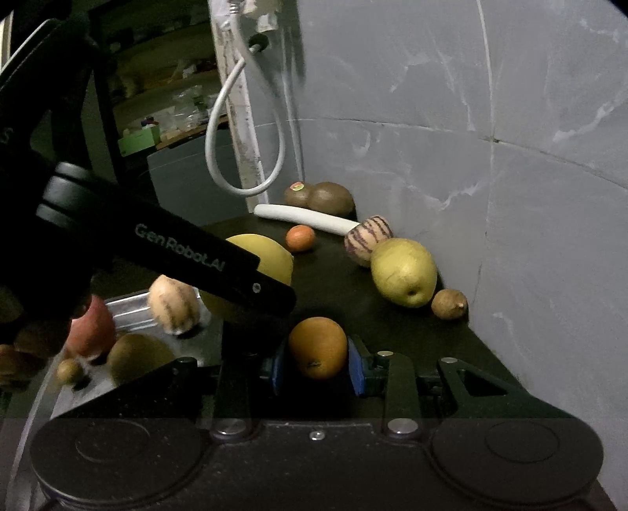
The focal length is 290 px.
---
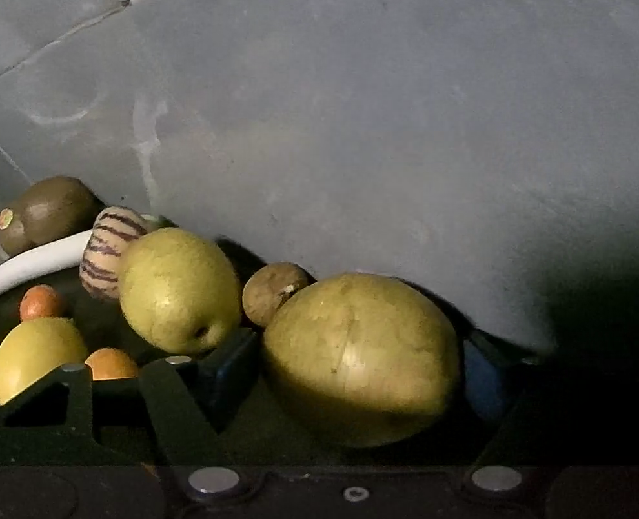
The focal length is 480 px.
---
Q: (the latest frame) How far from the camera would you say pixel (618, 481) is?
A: 4.8 cm
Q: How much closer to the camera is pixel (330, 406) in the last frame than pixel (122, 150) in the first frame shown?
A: 134.4 cm
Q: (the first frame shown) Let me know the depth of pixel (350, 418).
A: 16.7 cm
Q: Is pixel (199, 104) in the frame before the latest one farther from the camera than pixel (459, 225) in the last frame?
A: Yes
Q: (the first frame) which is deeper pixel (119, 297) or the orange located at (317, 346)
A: Pixel (119, 297)
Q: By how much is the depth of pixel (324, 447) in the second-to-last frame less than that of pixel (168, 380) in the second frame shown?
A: 4.1 cm
